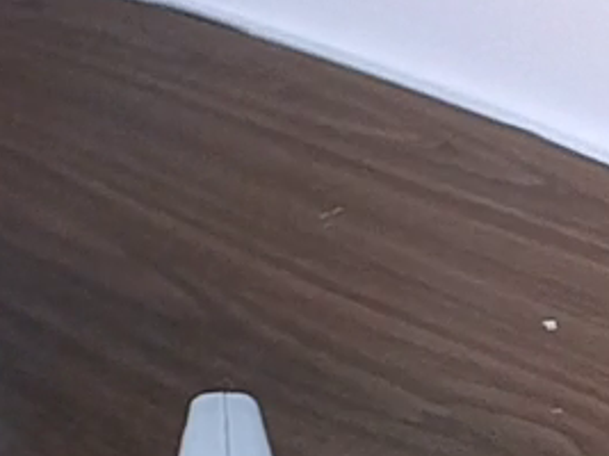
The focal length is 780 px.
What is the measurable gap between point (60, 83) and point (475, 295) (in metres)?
0.299

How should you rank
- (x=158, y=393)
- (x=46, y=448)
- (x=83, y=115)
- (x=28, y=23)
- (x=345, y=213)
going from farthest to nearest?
(x=28, y=23) → (x=83, y=115) → (x=345, y=213) → (x=158, y=393) → (x=46, y=448)

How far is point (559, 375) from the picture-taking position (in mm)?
386

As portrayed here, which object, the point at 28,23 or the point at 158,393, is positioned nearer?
the point at 158,393

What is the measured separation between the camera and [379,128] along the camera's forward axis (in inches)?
19.85

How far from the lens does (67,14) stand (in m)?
0.554

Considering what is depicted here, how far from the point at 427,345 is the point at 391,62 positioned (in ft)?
0.828

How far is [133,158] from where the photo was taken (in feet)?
1.482

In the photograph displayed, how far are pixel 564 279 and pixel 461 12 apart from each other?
203mm

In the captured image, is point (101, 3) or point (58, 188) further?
point (101, 3)

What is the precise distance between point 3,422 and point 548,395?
0.265 meters

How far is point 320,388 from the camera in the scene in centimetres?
36.2

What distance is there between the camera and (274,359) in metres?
0.369

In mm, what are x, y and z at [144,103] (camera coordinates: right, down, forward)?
(-103, -81, 489)

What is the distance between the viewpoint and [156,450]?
1.072 feet

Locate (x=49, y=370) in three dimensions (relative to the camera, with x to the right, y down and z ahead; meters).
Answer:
(-0.119, 0.067, 0.345)

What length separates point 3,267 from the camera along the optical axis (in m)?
0.382

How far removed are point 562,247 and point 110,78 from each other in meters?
0.311

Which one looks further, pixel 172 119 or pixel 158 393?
pixel 172 119

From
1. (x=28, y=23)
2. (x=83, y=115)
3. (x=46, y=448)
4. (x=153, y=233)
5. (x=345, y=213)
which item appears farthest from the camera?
(x=28, y=23)

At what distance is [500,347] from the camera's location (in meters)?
0.394

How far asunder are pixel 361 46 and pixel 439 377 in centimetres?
28.0

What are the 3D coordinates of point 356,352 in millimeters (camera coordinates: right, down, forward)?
(26, 61, 379)
